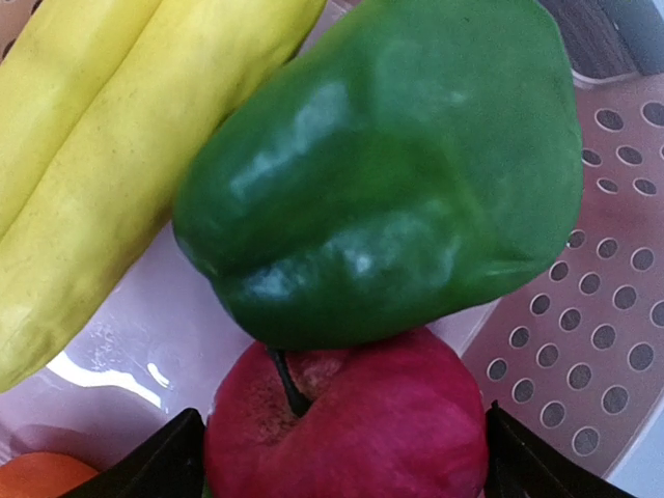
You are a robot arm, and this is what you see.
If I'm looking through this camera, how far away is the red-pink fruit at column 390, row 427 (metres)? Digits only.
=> 0.064
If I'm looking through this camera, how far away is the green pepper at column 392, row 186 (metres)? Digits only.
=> 0.058
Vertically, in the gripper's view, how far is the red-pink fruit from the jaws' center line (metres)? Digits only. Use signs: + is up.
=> 0.028
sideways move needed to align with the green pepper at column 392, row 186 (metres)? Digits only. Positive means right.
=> 0.008
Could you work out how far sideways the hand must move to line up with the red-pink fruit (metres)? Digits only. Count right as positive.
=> 0.009
